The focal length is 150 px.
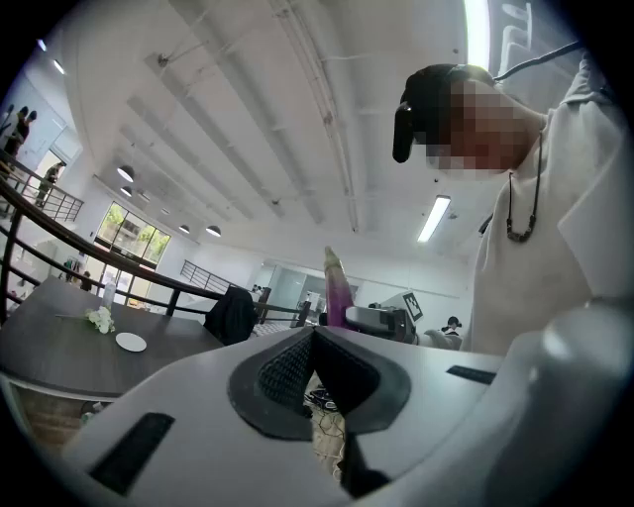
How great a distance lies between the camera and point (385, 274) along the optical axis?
3300 mm

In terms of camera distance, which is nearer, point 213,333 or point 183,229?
point 213,333

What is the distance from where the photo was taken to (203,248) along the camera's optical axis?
6.48 meters

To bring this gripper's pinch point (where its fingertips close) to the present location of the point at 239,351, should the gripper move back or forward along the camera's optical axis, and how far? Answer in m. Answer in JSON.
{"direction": "back", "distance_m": 0.038}

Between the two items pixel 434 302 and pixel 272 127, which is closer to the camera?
pixel 272 127

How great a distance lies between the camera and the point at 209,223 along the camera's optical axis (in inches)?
247.48

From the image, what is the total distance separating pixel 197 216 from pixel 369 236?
7304 millimetres

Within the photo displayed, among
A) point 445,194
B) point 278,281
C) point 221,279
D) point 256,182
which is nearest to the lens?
point 445,194

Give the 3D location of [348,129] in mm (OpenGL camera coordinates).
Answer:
(450, 1658, -1634)

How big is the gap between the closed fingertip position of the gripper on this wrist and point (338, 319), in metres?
0.11

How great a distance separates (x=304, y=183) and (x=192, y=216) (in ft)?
20.12

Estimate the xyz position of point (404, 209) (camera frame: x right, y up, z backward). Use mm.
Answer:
(1801, 881, -2665)

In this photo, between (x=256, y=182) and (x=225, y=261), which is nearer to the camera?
(x=256, y=182)

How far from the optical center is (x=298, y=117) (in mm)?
1834

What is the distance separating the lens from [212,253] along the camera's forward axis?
601.4 centimetres

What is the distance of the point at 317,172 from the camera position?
9.267 ft

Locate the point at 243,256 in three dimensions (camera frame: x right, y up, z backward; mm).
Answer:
(-2673, -132, -5322)

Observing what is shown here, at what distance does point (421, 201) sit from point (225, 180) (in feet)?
16.25

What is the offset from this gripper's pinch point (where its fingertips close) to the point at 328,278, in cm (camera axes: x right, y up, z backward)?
(1.5, 1.2, -13.0)

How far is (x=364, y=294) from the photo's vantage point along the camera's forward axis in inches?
132.00

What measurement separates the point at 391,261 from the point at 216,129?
5.01m

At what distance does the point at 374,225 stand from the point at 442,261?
183.3cm

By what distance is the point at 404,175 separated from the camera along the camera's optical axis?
2.04 metres

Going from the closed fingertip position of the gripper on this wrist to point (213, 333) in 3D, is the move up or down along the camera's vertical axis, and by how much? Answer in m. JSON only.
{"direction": "down", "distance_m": 0.625}

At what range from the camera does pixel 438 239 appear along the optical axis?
9.360ft

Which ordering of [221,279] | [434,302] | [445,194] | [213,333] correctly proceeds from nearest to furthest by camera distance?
1. [213,333]
2. [445,194]
3. [434,302]
4. [221,279]

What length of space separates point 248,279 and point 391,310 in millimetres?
5325
